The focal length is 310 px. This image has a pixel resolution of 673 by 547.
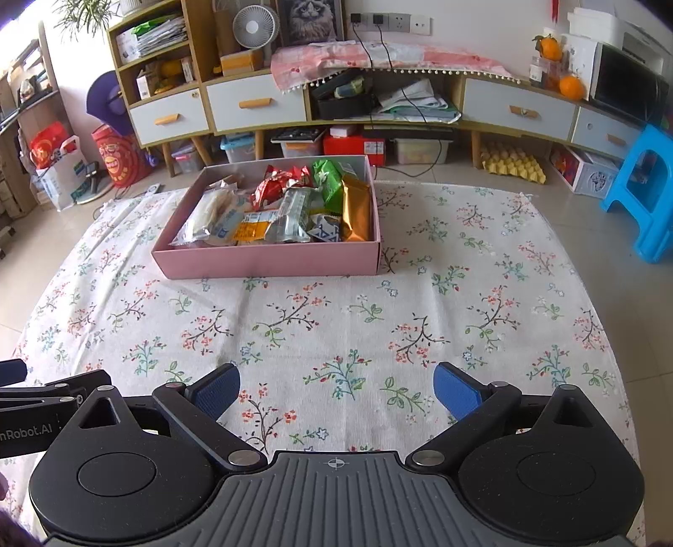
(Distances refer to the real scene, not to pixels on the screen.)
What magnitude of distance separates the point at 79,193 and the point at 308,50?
57.03 inches

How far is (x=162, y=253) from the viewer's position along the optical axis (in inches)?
12.14

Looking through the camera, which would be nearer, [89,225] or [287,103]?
[287,103]

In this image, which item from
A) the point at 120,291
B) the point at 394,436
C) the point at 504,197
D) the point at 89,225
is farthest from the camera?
the point at 89,225

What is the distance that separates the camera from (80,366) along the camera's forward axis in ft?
0.87

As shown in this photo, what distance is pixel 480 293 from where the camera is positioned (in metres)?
0.31

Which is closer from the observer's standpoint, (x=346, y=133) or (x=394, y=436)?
(x=394, y=436)

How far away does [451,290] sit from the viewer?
311mm

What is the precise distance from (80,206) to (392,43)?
172.1cm

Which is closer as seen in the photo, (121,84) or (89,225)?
(121,84)

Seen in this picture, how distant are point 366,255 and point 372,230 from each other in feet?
0.17

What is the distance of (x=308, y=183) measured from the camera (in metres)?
0.43

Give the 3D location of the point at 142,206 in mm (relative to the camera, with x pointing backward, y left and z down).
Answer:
(-469, 347, -148)

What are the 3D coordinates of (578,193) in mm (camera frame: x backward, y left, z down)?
(-1009, -1034, -413)

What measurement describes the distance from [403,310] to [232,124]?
1.08 meters

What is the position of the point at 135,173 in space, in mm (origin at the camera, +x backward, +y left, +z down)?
(-1247, 1004, -575)

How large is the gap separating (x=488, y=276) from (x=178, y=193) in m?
0.49

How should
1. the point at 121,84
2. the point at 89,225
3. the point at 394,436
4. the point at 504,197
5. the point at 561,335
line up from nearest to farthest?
1. the point at 394,436
2. the point at 561,335
3. the point at 504,197
4. the point at 121,84
5. the point at 89,225

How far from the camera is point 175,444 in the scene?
0.06 m

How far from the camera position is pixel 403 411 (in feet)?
0.77

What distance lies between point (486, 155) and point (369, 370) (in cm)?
119.2

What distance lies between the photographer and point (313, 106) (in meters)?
0.98

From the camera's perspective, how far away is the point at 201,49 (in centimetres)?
82.4
